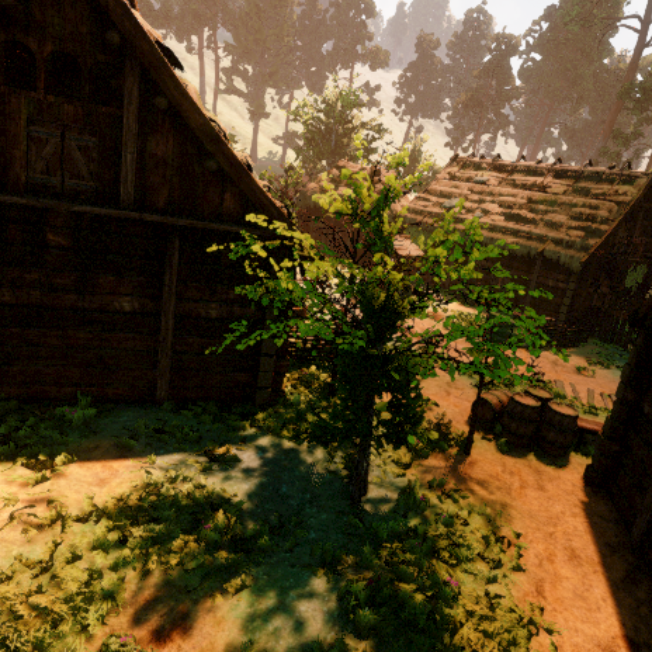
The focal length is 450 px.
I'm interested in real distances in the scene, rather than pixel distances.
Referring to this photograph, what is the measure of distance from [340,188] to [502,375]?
25.5m

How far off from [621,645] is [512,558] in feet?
5.05

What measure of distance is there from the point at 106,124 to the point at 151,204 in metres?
1.47

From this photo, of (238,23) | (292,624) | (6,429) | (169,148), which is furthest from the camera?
(238,23)

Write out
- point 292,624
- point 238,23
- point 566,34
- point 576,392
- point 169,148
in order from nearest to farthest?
point 292,624 → point 169,148 → point 576,392 → point 566,34 → point 238,23

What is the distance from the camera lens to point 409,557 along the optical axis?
6477 mm

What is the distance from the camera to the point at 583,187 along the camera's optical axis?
21346 millimetres

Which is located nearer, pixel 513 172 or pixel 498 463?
pixel 498 463

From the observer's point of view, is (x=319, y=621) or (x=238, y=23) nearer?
(x=319, y=621)

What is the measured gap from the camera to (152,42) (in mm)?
7118

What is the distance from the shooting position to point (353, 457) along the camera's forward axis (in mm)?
8850

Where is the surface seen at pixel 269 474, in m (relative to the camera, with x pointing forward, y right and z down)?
(7.78, -0.91, 2.45)

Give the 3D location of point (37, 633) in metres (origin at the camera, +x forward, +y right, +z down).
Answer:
(4.99, -2.89, 3.08)

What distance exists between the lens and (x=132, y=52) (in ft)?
24.5

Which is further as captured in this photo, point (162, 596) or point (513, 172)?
point (513, 172)

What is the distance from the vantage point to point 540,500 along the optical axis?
8.03 m

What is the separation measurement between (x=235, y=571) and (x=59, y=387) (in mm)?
5166

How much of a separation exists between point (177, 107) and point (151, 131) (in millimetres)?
845

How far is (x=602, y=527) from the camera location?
7552 millimetres

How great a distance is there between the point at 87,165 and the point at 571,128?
67.4 meters

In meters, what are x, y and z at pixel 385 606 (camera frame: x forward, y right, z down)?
(5.58, 0.75, 3.35)

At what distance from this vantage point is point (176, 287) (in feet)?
28.4

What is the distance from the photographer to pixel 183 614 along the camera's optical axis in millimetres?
5392
